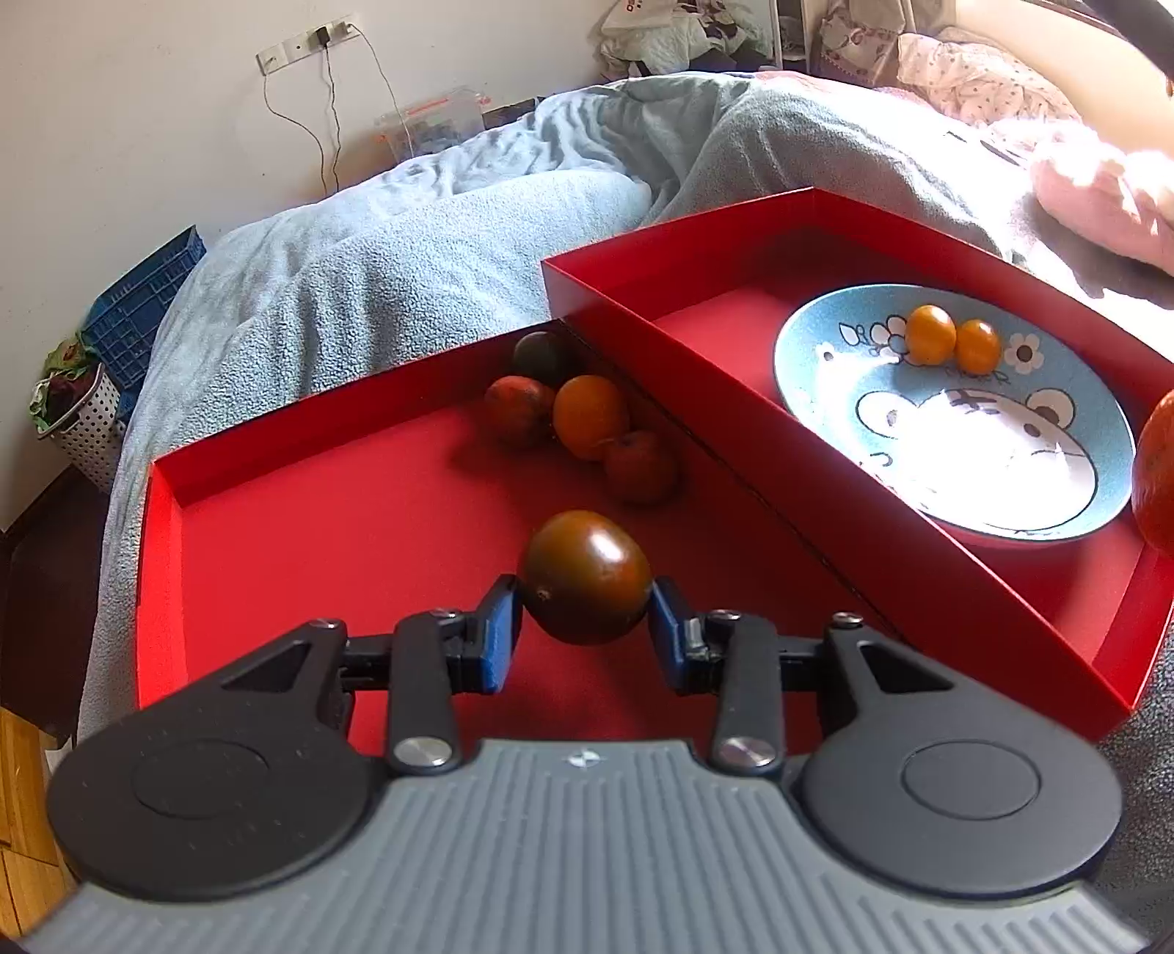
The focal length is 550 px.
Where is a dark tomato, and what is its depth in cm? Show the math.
Location: (587, 576)
Edge pixels: (537, 529), (631, 629)
Apparent span = √((631 − 537)² + (629 − 529)²) = 137 px
Actual span ≈ 3.7 cm
Depth = focal length × actual span ÷ apparent span = 550 × 3.7 ÷ 137 = 14.9 cm
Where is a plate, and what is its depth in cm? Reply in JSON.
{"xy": [844, 352], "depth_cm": 28.6}
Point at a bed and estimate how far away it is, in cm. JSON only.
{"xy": [352, 293], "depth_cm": 32.9}
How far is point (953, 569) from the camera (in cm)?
12.4
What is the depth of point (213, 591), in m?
0.21
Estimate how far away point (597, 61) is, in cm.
181.5
